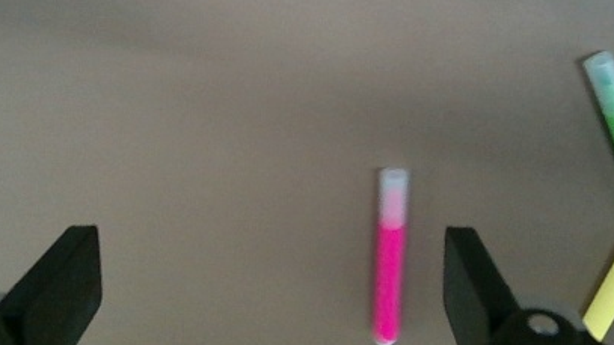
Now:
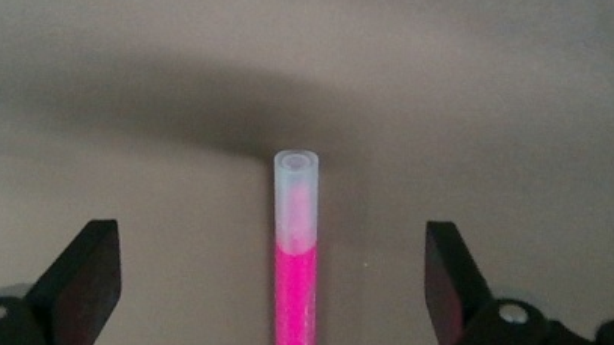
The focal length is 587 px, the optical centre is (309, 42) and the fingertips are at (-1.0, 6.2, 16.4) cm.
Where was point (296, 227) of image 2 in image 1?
[392, 213]
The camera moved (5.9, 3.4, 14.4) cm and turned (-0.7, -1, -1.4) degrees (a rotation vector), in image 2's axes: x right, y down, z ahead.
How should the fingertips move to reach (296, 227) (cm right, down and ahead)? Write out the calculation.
Match in image 1: (392, 213)
Lens distortion: small
Without the rotation = (392, 213) rotated by (0.7, 1, 1.4) degrees = (398, 208)
Parallax in x = 398 − 296 = 102 px
Pixels from centre = 398 − 309 = 89 px
Depth = (focal length × move right − pixels from centre × move ahead) / parallax = (587 × 5.9 − 89 × 14.4) / 102 = (3463.3 − 1281.6) / 102 = 2181.7 / 102 = 21.4 cm
Right of the camera = (x − centre x) × depth / focal length = (296 − 309) × 21.4 / 587 = -0.5 cm
Down from the camera = (y − centre y) × depth / focal length = (227 − 42) × 21.4 / 587 = 6.7 cm
From the fingertips = (right, down, depth) − fingertips = (-0.5, 6.7, 21.4) − (-1.0, 6.2, 16.4) = (0.5, 0.5, 5.0) cm
Is that point where the fingertips would close? no
